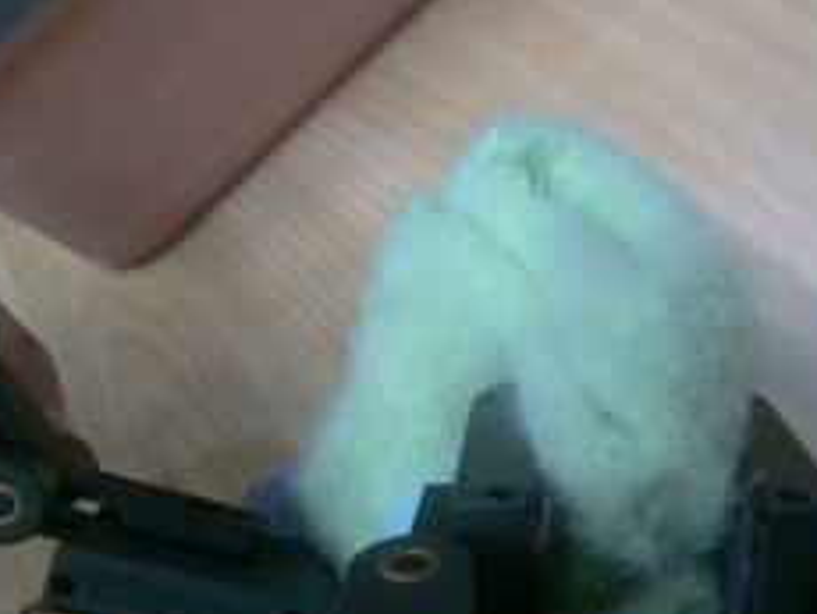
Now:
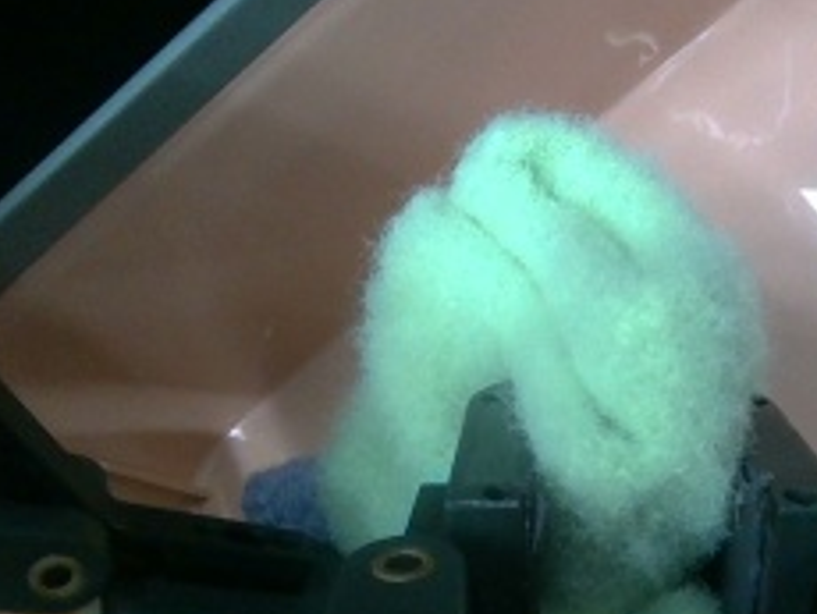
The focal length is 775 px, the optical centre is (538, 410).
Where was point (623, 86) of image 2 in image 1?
out of view
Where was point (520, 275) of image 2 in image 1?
moved
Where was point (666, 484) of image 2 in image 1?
moved
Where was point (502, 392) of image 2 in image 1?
moved
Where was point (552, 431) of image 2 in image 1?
moved
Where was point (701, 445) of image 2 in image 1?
moved
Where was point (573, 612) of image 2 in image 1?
moved
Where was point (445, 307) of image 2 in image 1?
moved
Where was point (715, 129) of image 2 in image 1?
out of view
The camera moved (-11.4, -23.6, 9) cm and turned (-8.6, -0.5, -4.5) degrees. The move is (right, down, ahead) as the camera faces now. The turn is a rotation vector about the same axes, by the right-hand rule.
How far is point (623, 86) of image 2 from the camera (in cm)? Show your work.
Match in image 1: out of view, so can't triangulate
Depth ≈ 20.4 cm
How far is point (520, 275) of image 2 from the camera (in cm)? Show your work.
Match in image 1: it moved, so can't triangulate
Depth ≈ 8.4 cm
